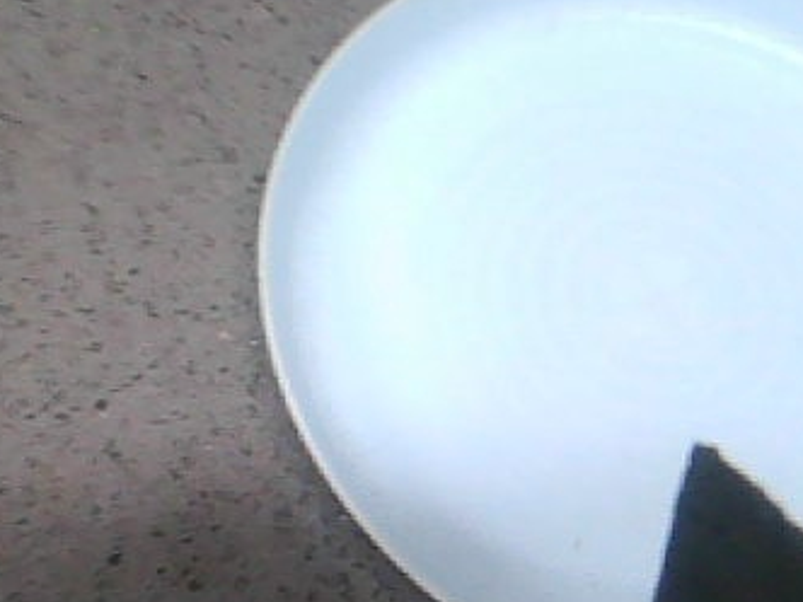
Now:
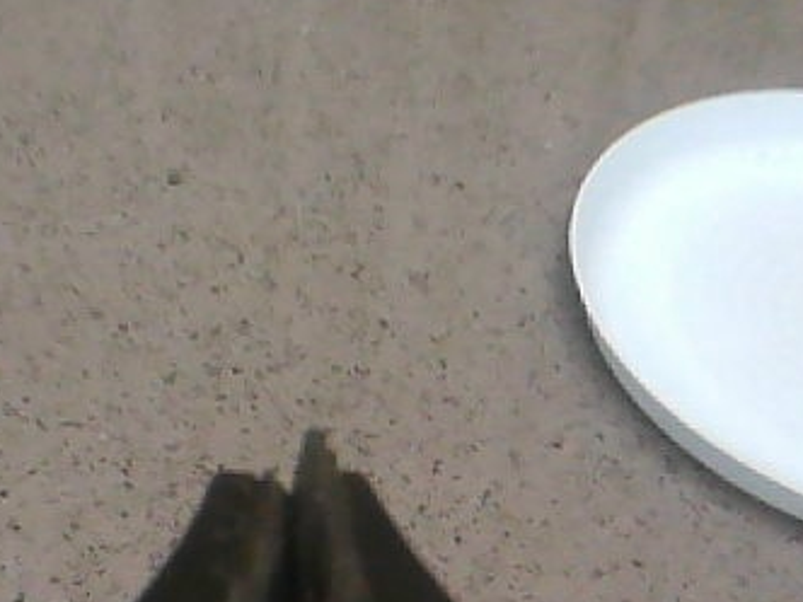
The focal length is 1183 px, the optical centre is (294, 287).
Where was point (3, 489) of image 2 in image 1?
[102, 400]
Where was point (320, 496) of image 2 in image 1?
on the gripper
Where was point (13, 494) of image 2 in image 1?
[113, 409]
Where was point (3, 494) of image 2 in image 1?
[102, 407]
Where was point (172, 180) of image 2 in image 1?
out of view
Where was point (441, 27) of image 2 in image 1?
out of view
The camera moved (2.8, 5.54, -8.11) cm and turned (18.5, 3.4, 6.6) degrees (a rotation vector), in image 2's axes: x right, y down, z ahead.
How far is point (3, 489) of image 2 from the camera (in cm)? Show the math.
In image 1: (102, 400)
Lens distortion: small
Without the rotation = (102, 400) rotated by (-18.5, -3.4, -6.6) degrees = (47, 845)
Disparity in y = 845 − 489 = 356 px
Pixels from centre = 845 − 287 = 558 px
Depth = (focal length × move down − pixels from centre × move ahead) ÷ disparity = (1183 × 5.54 − 558 × (-8.11)) ÷ 356 = (6553.82 − (-4525.38)) ÷ 356 = 11079.2 ÷ 356 = 31.1 cm
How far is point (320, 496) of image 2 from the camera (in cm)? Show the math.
In image 1: it moves with the camera, so can't triangulate
Depth ≈ 11.3 cm
